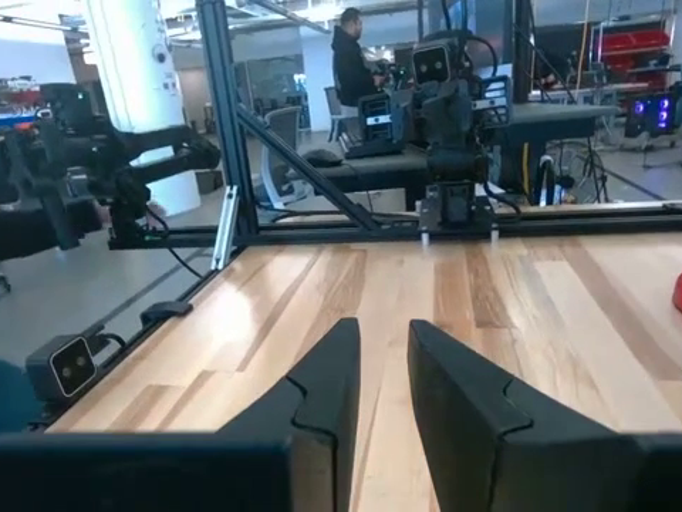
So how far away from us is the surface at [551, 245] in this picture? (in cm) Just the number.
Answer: 67.8
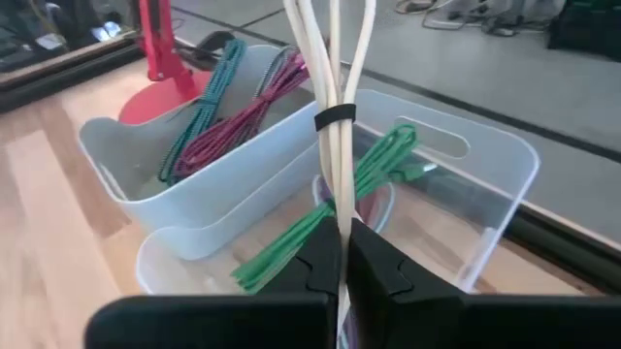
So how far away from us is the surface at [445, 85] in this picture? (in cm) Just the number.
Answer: 205.2
